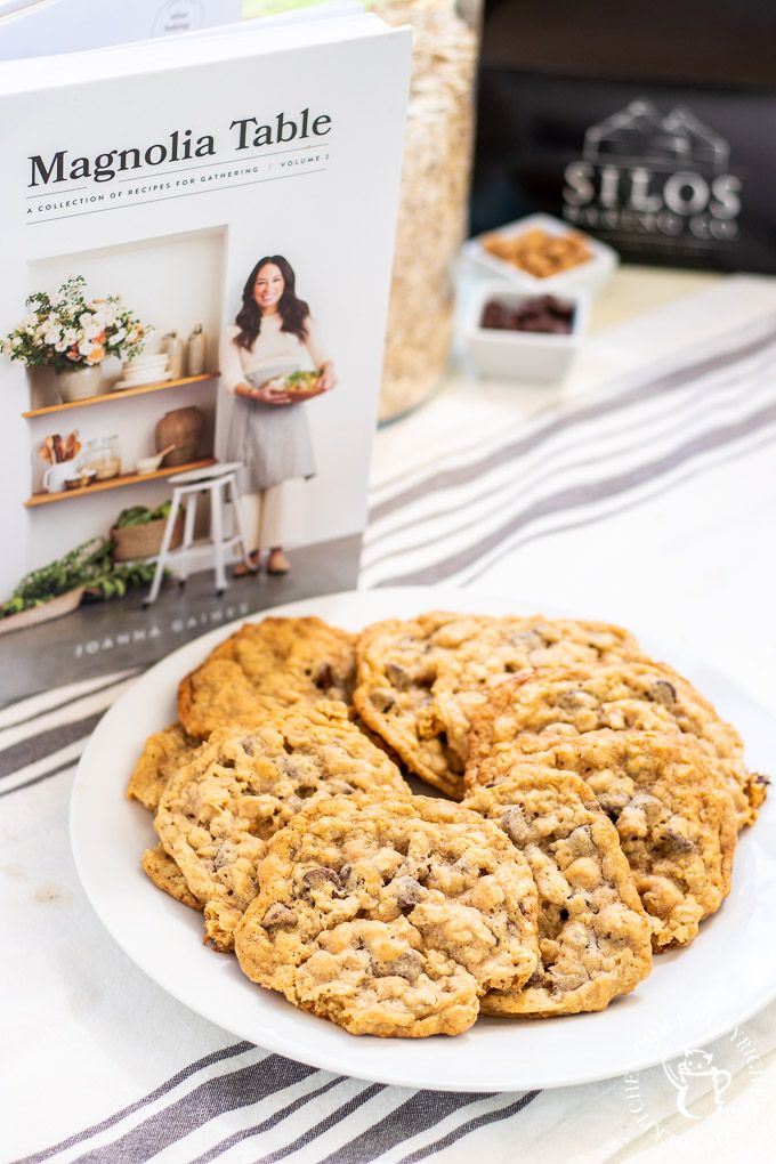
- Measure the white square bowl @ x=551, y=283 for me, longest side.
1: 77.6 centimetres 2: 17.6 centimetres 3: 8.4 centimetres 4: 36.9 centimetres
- 3
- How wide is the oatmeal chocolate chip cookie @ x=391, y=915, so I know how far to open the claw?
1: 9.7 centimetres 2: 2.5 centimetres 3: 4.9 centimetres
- 1
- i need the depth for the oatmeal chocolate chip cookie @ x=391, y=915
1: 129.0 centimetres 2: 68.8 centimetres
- 2
